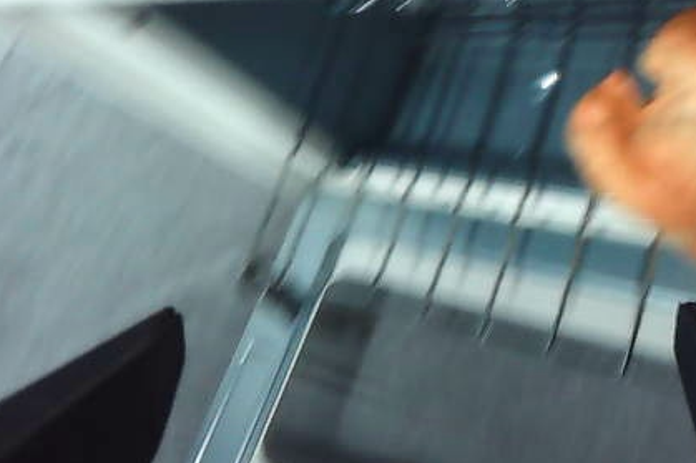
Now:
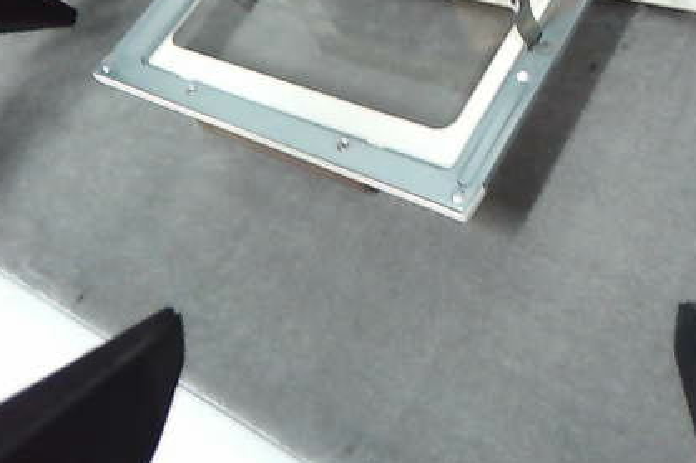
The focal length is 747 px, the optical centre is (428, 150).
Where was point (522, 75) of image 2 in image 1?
out of view
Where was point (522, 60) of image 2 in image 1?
out of view
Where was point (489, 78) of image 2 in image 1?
out of view
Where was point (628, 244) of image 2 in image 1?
out of view
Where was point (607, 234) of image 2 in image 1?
out of view
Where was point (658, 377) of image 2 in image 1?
out of view
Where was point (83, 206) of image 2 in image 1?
out of view
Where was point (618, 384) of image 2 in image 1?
out of view
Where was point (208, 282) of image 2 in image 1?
out of view
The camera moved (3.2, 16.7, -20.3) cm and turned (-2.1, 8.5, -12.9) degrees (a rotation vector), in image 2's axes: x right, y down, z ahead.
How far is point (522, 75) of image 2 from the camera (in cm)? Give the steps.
Match in image 1: out of view, so can't triangulate
Estimated depth ≈ 40.2 cm
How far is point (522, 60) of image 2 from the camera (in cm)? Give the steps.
Match in image 1: out of view, so can't triangulate
Estimated depth ≈ 41.1 cm
